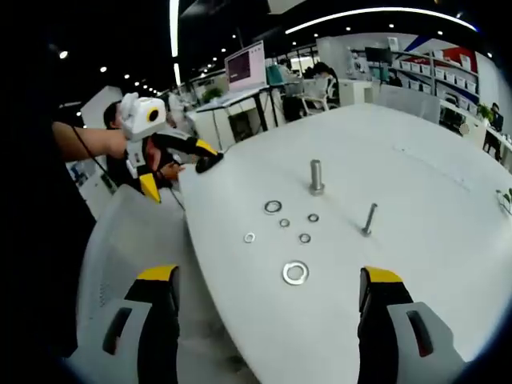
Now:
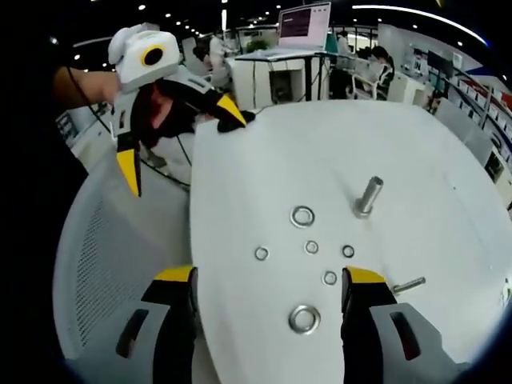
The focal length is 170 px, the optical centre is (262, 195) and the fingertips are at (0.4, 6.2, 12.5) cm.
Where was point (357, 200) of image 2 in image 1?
[310, 184]
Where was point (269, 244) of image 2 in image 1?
[252, 231]
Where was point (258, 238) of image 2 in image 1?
[244, 229]
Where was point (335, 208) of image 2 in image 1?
[295, 194]
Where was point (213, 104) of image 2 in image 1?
[193, 146]
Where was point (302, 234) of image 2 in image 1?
[275, 217]
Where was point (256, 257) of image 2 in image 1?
[245, 241]
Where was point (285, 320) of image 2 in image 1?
[279, 277]
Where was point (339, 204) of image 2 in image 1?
[298, 191]
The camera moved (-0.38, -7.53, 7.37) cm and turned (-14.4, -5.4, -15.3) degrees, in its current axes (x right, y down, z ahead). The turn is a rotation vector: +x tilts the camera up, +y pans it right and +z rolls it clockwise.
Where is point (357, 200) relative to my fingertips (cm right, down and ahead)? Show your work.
Same point in image 1: (310, 184)
Lens distortion: large, but it mostly cancels out here
Corrected for the turn = (310, 184) rotated by (14.4, 5.4, 15.3) degrees = (337, 155)
Shift in y = 155 - 200 = -45 px
Pixels from centre = 155 - 195 = -40 px
Depth = (focal length * move down - pixels from centre * move ahead) / shift = (170 * (-7.53) - (-40) * 7.37) / (-45) = (-1280.1 - (-294.8)) / (-45) = -985.3 / (-45) = 21.9 cm
Right of the camera: about 13.8 cm
Down from the camera: about 0.7 cm
Offset = (right, down, depth) - fingertips = (13.8, 0.7, 21.9) - (0.4, 6.2, 12.5) = (13.4, -5.5, 9.4) cm
Between the fingers? no
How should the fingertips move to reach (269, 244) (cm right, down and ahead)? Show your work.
Same point in image 1: (252, 231)
Lens distortion: small
Corrected for the turn = (252, 231) rotated by (14.4, 5.4, 15.3) degrees = (265, 186)
Shift in y = 186 - 244 = -58 px
Pixels from centre = 186 - 195 = -9 px
Depth = (focal length * move down - pixels from centre * move ahead) / shift = (170 * (-7.53) - (-9) * 7.37) / (-58) = (-1280.1 - (-66.33)) / (-58) = -1213.77 / (-58) = 20.9 cm
Right of the camera: about 0.9 cm
Down from the camera: about 6.2 cm
Offset = (right, down, depth) - fingertips = (0.9, 6.2, 20.9) - (0.4, 6.2, 12.5) = (0.5, 0.0, 8.4) cm
Between the fingers? no
